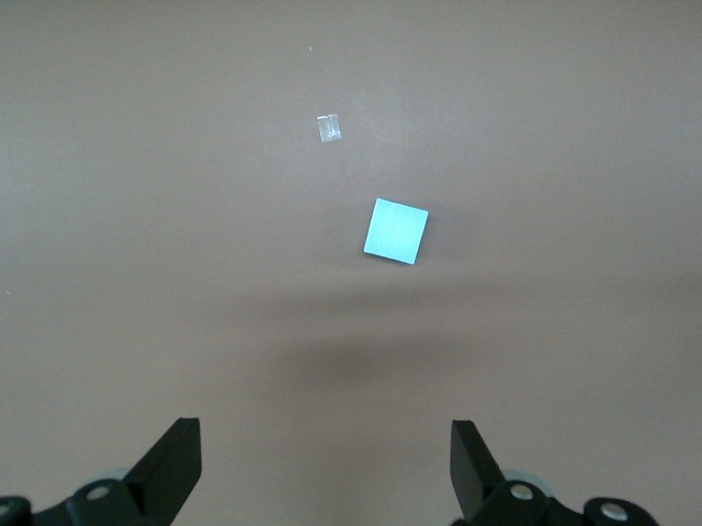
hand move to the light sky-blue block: right by 6 cm, then up by 8 cm, then forward by 34 cm
